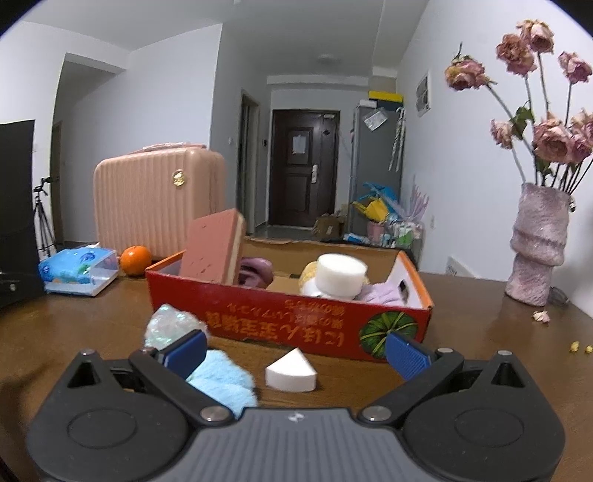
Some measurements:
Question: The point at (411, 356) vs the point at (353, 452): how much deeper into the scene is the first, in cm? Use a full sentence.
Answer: The distance from the camera to the point at (411, 356) exceeds that to the point at (353, 452) by 6 cm.

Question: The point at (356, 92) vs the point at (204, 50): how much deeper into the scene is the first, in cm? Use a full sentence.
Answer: The distance from the camera to the point at (356, 92) exceeds that to the point at (204, 50) by 179 cm.

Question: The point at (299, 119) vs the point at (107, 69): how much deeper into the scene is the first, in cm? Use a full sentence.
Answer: The distance from the camera to the point at (299, 119) exceeds that to the point at (107, 69) by 222 cm.

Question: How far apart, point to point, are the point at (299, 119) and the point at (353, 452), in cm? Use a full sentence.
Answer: Measured point to point, the point at (299, 119) and the point at (353, 452) are 502 cm apart.

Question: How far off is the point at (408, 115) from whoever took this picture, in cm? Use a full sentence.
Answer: The estimated depth of the point at (408, 115) from the camera is 233 cm.

